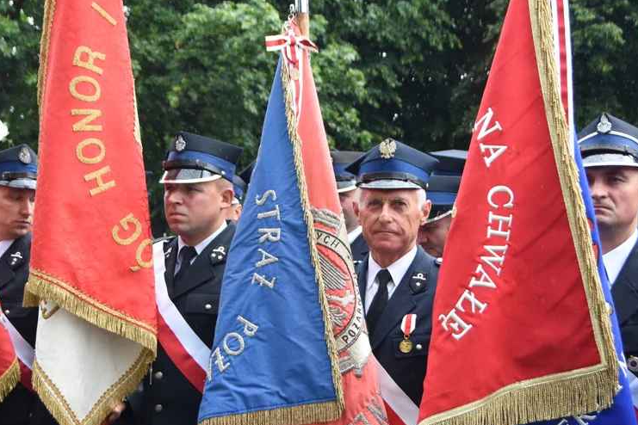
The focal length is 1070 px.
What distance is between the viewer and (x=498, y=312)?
3.45 metres

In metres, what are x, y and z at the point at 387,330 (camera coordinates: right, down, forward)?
(0.27, 0.47, 4.25)

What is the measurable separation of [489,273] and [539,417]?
49 cm

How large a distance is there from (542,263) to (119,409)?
2.23m

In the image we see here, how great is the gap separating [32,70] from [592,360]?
8884mm

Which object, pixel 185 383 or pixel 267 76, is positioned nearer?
pixel 185 383

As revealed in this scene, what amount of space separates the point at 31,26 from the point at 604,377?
931 cm

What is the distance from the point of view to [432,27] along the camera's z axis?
1362 cm

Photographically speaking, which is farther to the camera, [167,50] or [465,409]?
[167,50]

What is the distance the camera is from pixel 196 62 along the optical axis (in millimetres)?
11515

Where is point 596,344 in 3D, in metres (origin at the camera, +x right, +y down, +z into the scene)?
(0.85, 0.40, 3.28)

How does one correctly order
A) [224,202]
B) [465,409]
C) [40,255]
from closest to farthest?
[465,409]
[40,255]
[224,202]

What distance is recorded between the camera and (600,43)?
12.1 m

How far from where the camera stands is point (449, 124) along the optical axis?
47.6 feet

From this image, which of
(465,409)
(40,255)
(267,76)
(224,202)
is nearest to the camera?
(465,409)

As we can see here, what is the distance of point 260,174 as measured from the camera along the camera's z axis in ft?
13.8

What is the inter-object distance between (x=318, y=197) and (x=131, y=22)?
8200 mm

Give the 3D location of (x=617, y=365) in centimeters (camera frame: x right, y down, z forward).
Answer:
(91, 47, 326)

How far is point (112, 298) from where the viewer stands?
4188mm

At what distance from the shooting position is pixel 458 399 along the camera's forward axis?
3.47 metres

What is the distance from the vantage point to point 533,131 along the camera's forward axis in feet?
11.4

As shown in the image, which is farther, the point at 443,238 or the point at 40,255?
the point at 443,238

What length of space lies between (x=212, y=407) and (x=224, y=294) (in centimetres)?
45
